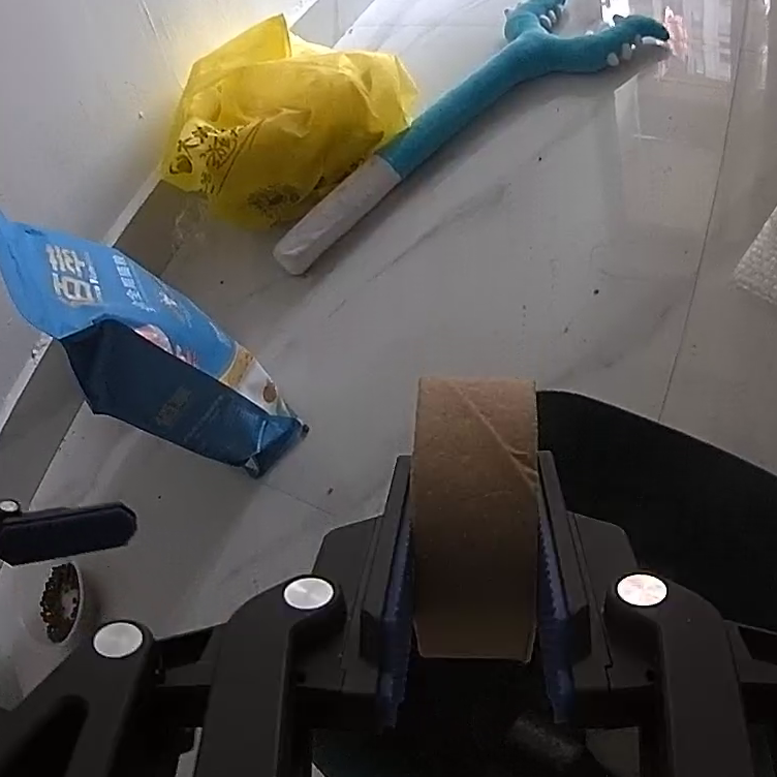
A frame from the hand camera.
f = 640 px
Input: Camera directions only: what left/right, up/down and forward/back move takes the yellow plastic bag at (277,115) to the blue packet at (151,362)? Measure in centimeters.
Output: 2.1 cm to the left, 27.7 cm down, 25.9 cm back
Input: Is the yellow plastic bag at (277,115) found to the left or right of the brown cardboard tape core in this wrist-cam image?
Output: Left
Input: Is the brown cardboard tape core too wide to fit in the gripper, which opens to 4 cm?
Output: No
Input: If the robot picked up the yellow plastic bag at (277,115) and carried it over to the brown cardboard tape core, would it move up or down in the image?
Output: Down
Input: If the robot picked up the yellow plastic bag at (277,115) and carried it to the brown cardboard tape core, would that object end up farther from the camera or closer to it than where it started?
Output: Closer
